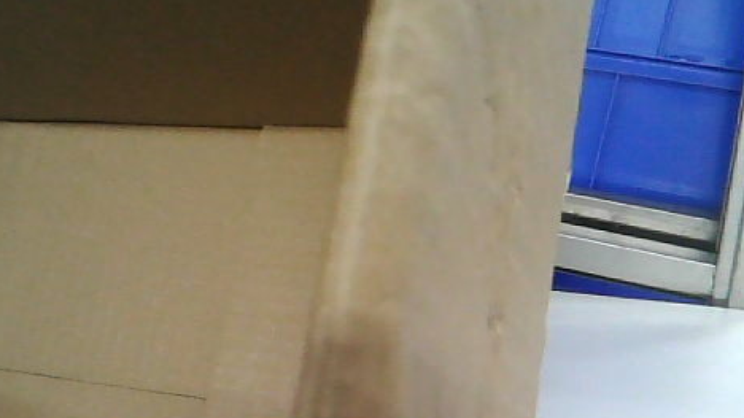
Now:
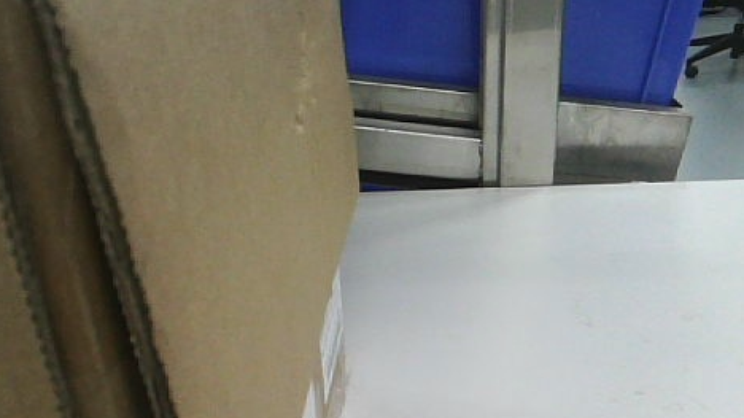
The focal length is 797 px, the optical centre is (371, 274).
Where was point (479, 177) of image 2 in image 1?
[709, 295]
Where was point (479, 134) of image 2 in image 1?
[715, 257]
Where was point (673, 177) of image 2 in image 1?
out of view
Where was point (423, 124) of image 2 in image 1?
[664, 243]
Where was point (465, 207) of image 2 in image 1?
[694, 326]
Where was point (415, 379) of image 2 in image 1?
out of view
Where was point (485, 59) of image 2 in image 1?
[729, 204]
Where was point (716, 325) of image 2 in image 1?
out of view
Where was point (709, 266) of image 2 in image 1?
out of view
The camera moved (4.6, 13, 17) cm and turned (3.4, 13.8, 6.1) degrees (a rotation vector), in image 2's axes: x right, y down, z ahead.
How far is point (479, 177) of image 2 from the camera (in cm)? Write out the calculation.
In image 1: (709, 295)
Lens distortion: small
Corrected for the turn = (709, 295) rotated by (-3.4, -13.8, -6.1) degrees = (503, 316)
Shift in y = 316 - 177 = 139 px
Pixels from centre = 316 - 274 = 42 px
Depth = (focal length × move down - pixels from centre × move ahead) / shift = (797 × 13 - 42 × 17) / 139 = (10361 - 714) / 139 = 9647 / 139 = 69.4 cm
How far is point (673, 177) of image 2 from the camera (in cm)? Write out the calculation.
In image 1: out of view, so can't triangulate
Depth ≈ 73.6 cm
